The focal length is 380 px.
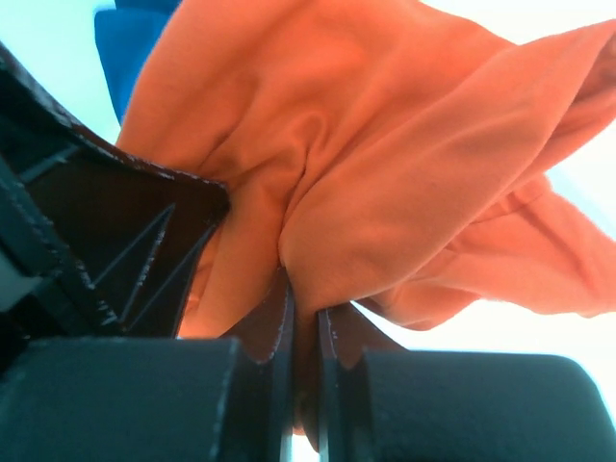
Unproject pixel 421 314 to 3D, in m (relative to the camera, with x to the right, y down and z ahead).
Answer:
(0.048, 0.033, 0.161)

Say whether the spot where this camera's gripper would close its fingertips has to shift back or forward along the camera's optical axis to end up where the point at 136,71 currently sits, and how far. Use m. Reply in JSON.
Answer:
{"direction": "forward", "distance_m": 0.124}

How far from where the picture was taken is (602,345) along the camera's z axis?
21.2 cm

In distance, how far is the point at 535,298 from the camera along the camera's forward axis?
0.540 ft

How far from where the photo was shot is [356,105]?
0.142 meters

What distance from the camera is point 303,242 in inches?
4.69

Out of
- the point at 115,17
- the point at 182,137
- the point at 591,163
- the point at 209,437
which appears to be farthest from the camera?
the point at 115,17

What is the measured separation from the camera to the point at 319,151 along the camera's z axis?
0.476 ft

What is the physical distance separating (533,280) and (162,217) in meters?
0.151

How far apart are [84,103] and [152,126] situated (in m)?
0.307

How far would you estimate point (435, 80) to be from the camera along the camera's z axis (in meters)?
0.142

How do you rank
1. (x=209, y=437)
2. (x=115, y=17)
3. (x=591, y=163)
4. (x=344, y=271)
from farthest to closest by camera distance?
(x=115, y=17), (x=591, y=163), (x=344, y=271), (x=209, y=437)

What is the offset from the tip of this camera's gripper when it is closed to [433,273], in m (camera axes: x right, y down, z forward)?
(0.052, -0.002, 0.003)

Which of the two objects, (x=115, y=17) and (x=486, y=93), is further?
(x=115, y=17)

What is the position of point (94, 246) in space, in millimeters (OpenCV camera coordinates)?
(-50, 3, 88)

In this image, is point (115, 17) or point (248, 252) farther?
point (115, 17)

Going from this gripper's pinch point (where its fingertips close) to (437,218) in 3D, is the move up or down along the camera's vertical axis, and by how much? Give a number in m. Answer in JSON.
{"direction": "up", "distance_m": 0.023}

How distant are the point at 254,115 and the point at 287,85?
1.7 cm

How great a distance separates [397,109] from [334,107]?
24 millimetres

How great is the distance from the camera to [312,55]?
14.3cm

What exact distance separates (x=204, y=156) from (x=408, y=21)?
0.302ft

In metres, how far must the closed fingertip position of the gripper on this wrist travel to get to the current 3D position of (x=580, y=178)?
0.188

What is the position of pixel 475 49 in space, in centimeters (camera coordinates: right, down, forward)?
(6.3, -7.1, 14.1)

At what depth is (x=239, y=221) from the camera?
13.9 cm

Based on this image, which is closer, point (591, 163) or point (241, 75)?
point (241, 75)

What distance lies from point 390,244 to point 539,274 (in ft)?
0.298

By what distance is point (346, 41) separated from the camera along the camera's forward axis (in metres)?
0.144
